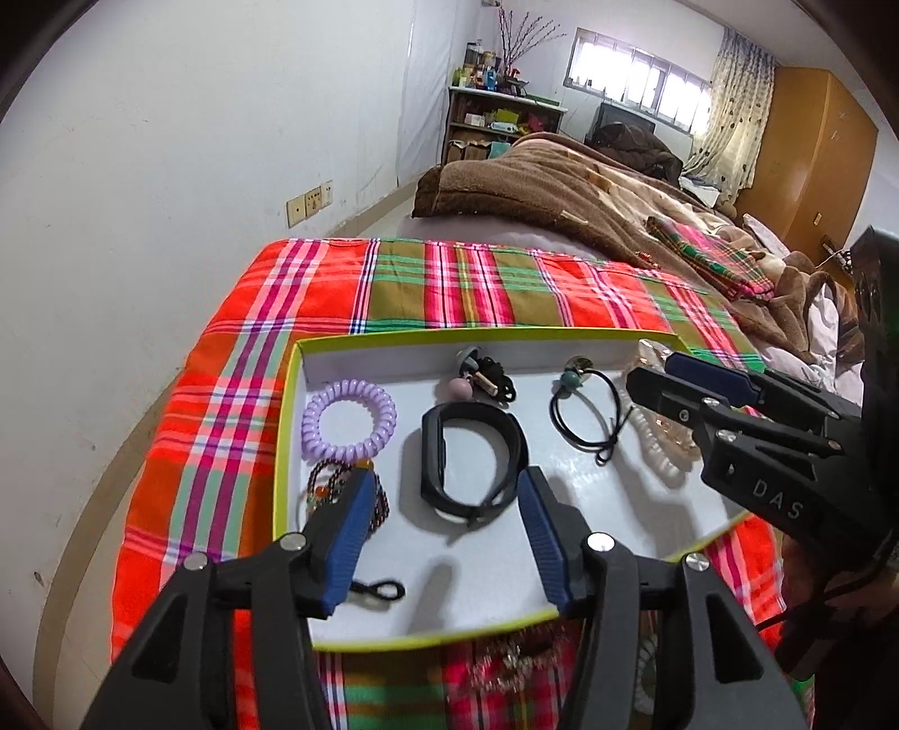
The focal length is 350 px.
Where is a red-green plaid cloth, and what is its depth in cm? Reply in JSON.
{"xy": [204, 490], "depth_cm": 14.1}
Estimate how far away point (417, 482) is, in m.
0.165
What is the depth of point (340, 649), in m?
0.086
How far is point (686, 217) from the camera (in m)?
0.801
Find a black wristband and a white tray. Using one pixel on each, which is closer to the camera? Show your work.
Black wristband: at (478, 411), depth ≈ 18.5 cm
White tray: at (470, 581), depth ≈ 13.5 cm
Compare the depths: 13.5 < 18.5
Closer: white tray
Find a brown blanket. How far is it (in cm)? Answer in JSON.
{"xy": [554, 183], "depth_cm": 46.8}
